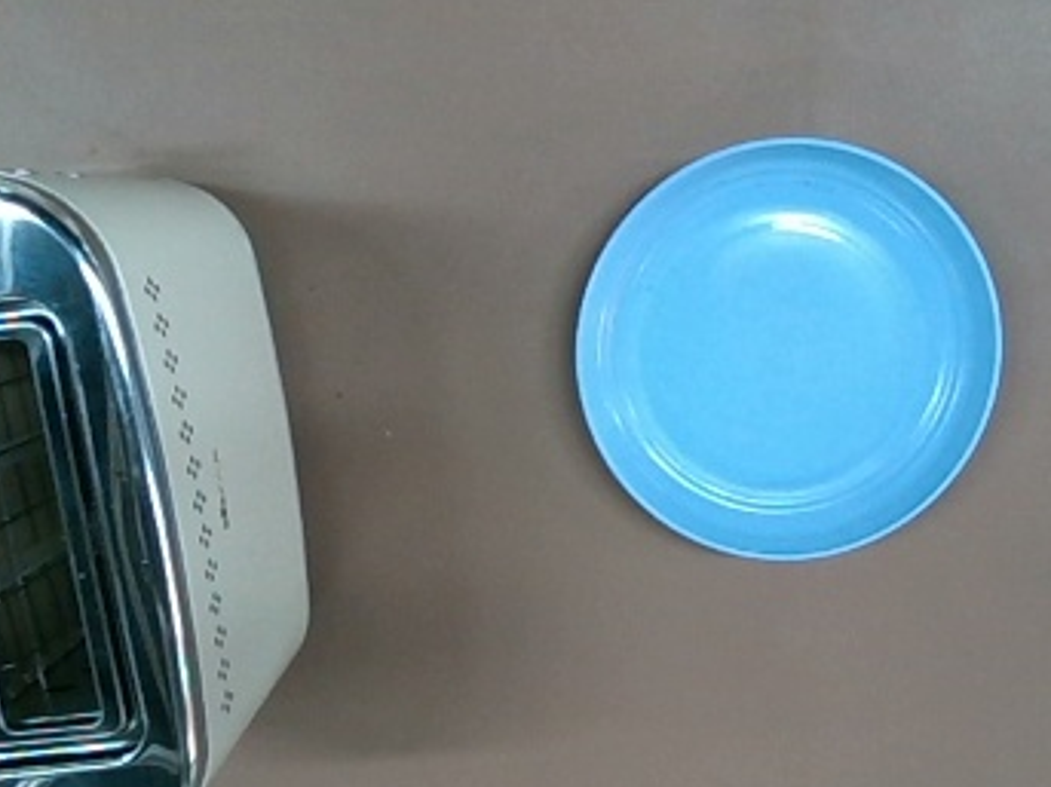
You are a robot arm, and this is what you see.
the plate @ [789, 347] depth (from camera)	56.6 centimetres
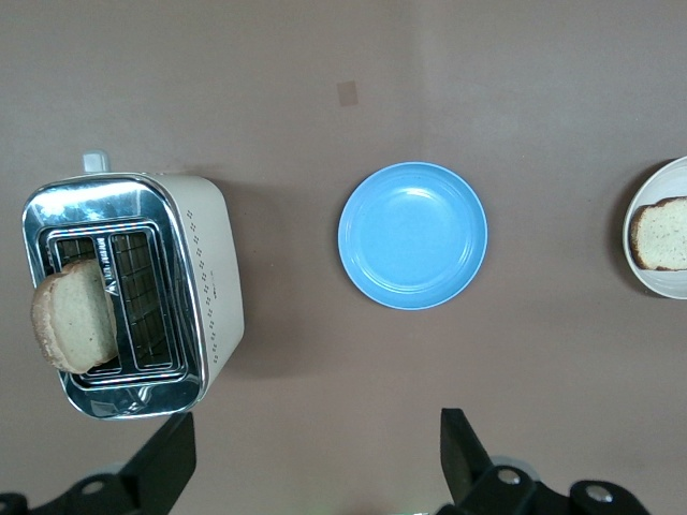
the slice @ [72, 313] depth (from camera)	38.1 centimetres
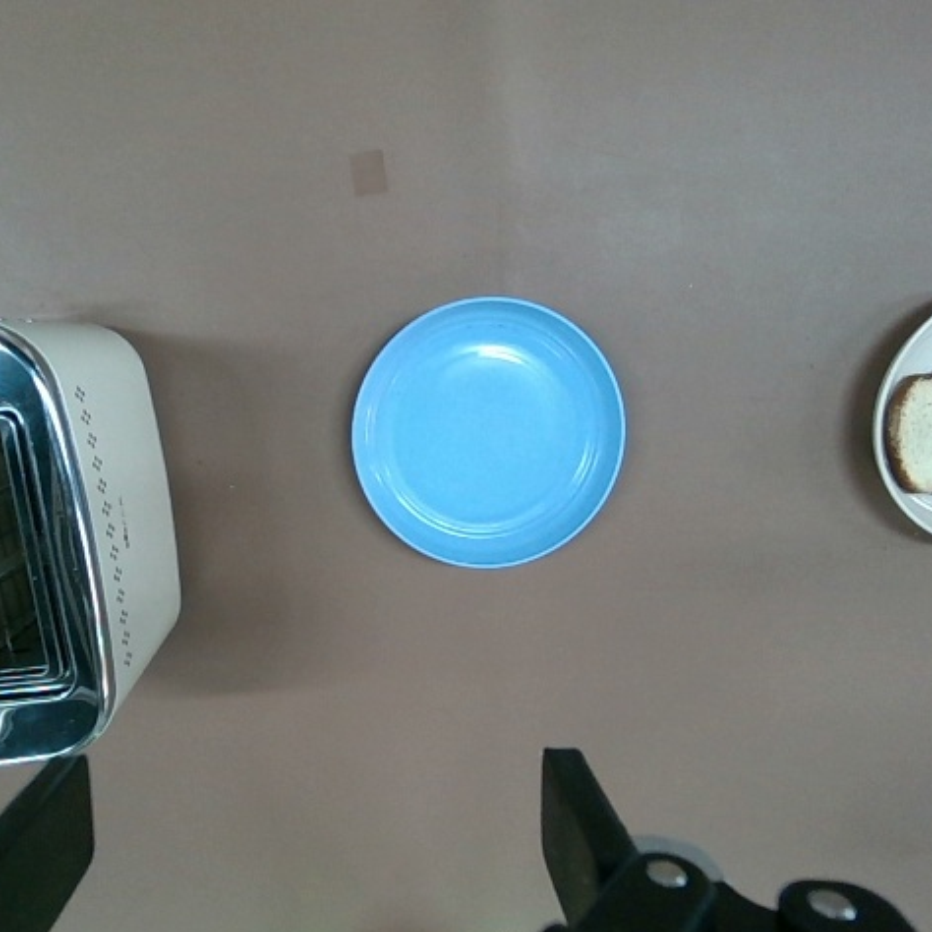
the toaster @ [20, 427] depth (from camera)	39.1 centimetres
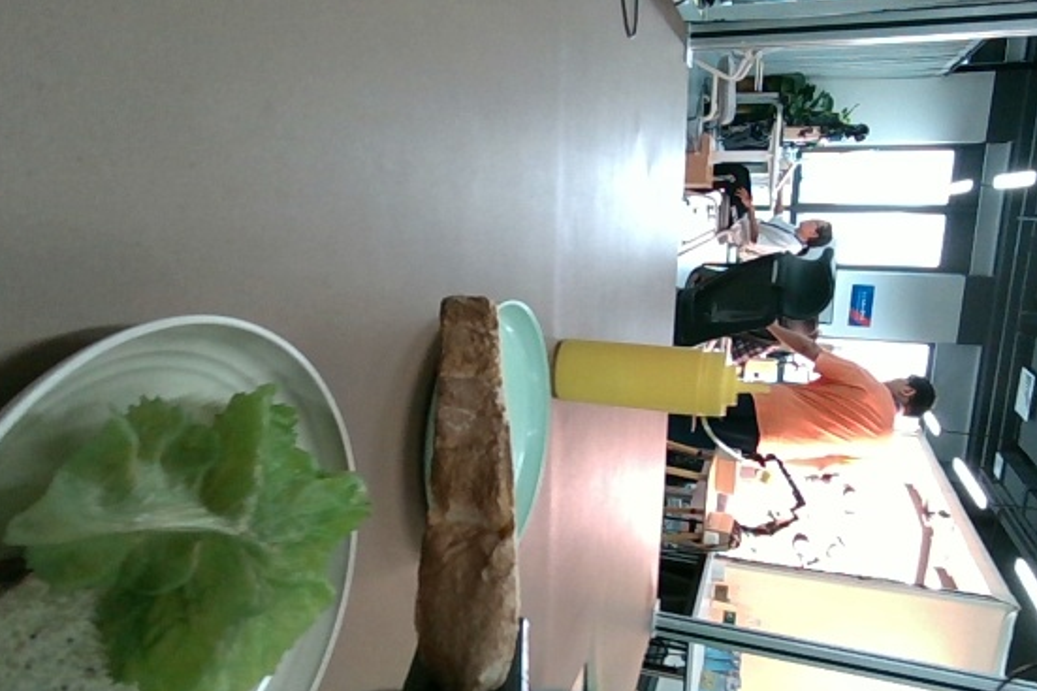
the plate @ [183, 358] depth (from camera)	27.3 centimetres
